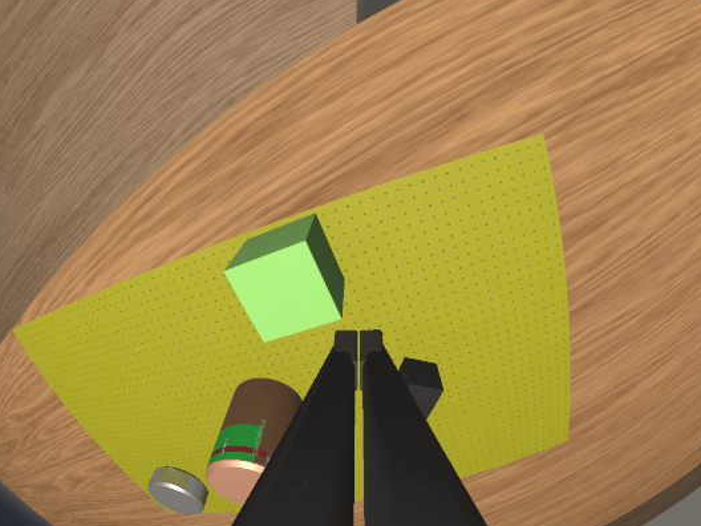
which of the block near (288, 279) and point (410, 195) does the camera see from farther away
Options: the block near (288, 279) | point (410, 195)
point (410, 195)
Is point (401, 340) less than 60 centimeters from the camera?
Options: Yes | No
Yes
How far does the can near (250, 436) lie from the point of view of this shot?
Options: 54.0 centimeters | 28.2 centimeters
28.2 centimeters
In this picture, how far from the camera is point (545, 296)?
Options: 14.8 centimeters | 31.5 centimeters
31.5 centimeters
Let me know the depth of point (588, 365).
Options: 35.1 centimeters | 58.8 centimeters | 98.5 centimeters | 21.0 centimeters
35.1 centimeters
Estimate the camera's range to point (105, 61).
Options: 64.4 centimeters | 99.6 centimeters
99.6 centimeters
